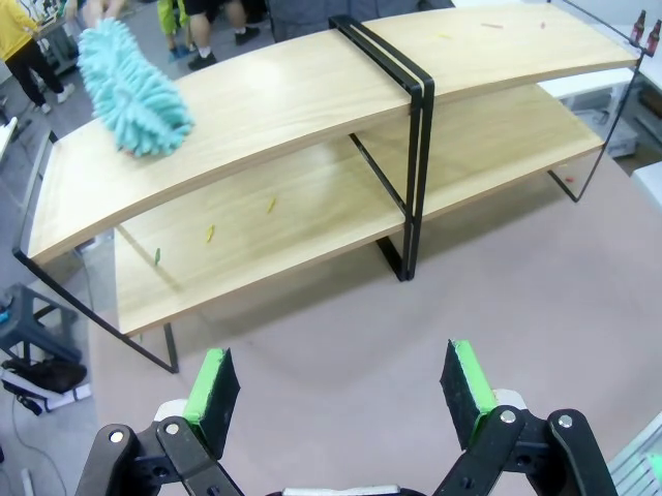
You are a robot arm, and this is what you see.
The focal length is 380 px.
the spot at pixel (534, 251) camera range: 24 inches
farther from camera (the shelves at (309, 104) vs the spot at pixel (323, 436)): the spot at pixel (323, 436)
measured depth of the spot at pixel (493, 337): 21 inches
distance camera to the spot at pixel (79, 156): 14 inches
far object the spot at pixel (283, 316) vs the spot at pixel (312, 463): the spot at pixel (283, 316)
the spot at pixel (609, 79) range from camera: 40 inches
